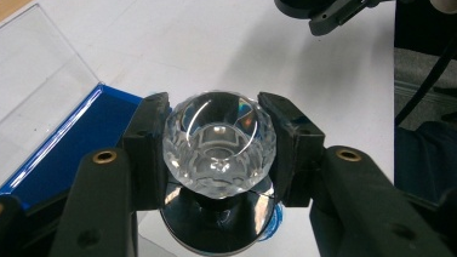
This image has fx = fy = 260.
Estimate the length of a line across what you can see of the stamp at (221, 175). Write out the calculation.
Actual span ≈ 6.3 cm
Edge pixels: (221, 91), (221, 256)
Span in the image = 256 − 91 = 165 px
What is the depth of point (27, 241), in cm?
6.2
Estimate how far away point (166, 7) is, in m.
0.369
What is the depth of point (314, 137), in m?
0.077
